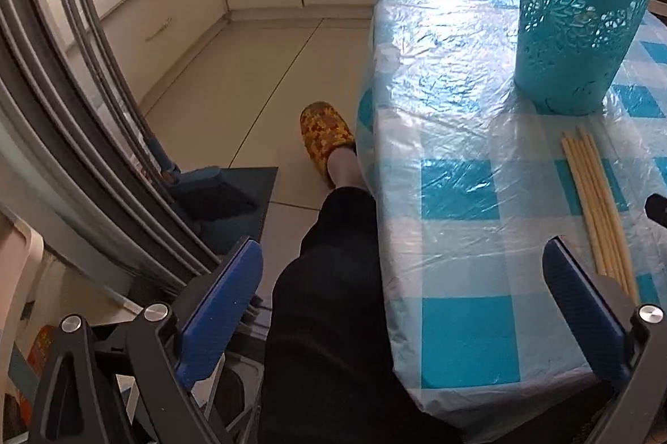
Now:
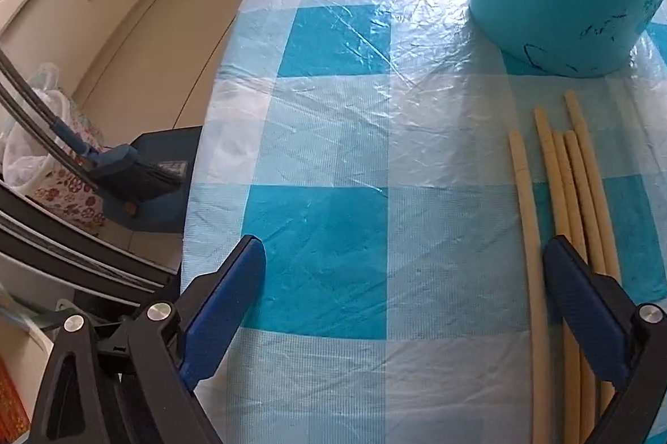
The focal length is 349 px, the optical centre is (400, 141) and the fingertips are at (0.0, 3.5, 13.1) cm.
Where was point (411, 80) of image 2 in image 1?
[491, 115]
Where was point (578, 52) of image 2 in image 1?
[573, 101]
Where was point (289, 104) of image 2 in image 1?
[431, 123]
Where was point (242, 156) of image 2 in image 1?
[412, 146]
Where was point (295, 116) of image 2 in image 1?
[436, 129]
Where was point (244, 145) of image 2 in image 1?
[411, 141]
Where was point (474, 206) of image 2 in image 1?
[529, 168]
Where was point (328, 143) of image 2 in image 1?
[457, 141]
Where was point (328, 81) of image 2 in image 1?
[449, 114]
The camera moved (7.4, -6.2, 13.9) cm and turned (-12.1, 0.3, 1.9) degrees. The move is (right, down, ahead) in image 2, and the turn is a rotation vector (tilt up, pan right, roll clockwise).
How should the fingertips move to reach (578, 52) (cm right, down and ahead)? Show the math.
Same point in image 1: (573, 101)
Lens distortion: too large to triangulate
Depth ≈ 14.2 cm
Right of the camera ≈ 8.2 cm
Down from the camera ≈ -4.1 cm
From the fingertips = (right, down, depth) − fingertips = (8.2, -4.1, 14.2) − (0.0, 3.5, 13.1) = (8.2, -7.6, 1.1) cm
Between the fingers? no
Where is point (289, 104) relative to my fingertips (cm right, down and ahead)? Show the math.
Same point in image 1: (431, 123)
Lens distortion: small
Without the rotation = (431, 123) rotated by (12.1, -0.3, -1.9) degrees = (428, 46)
Shift in x = 428 − 289 = 139 px
Pixels from centre = 428 − 400 = 28 px
Depth = (focal length × move right − pixels from centre × move ahead) ÷ shift = (349 × 7.4 − 28 × 13.9) ÷ 139 = (2582.6 − 389.2) ÷ 139 = 2193.4 ÷ 139 = 15.8 cm
Right of the camera ≈ -5.2 cm
Down from the camera ≈ -1.7 cm
From the fingertips = (right, down, depth) − fingertips = (-5.2, -1.7, 15.8) − (0.0, 3.5, 13.1) = (-5.2, -5.2, 2.7) cm
Between the fingers? no
